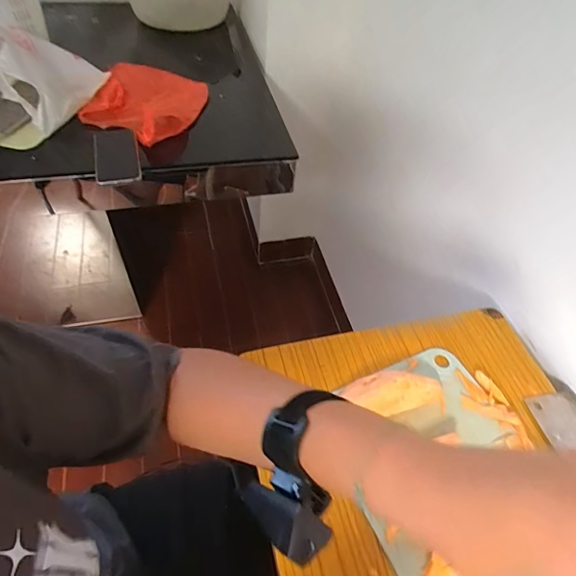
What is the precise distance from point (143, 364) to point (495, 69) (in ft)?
4.136

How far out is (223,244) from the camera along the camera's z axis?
5.786ft

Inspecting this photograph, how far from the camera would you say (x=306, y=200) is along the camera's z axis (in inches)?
61.34

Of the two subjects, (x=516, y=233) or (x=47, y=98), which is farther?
(x=516, y=233)

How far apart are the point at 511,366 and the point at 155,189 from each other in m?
0.948

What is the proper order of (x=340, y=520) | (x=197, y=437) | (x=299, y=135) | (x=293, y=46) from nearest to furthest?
1. (x=197, y=437)
2. (x=340, y=520)
3. (x=293, y=46)
4. (x=299, y=135)

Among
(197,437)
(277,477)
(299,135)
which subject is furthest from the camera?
(299,135)

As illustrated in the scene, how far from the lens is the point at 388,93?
4.187 feet

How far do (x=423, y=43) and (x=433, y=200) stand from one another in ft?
1.681

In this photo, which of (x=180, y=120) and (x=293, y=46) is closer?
(x=180, y=120)

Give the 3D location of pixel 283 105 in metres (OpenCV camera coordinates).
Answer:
(-0.014, -0.561, 1.271)

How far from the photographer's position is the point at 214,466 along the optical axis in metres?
0.639

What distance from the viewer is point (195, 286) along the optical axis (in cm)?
194.7

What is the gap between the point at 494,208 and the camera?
4.585 ft

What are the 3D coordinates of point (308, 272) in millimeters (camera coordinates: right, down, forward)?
(87, -65, 1754)

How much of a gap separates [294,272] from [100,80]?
1.038m

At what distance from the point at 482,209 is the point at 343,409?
4.440 ft

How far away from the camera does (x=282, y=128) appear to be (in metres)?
1.334

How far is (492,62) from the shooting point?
114.7 centimetres

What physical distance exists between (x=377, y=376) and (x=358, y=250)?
1192mm

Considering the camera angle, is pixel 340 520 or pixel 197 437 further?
pixel 340 520

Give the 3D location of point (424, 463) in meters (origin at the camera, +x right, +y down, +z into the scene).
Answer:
(0.072, 0.093, 0.218)

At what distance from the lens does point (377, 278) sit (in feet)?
5.630
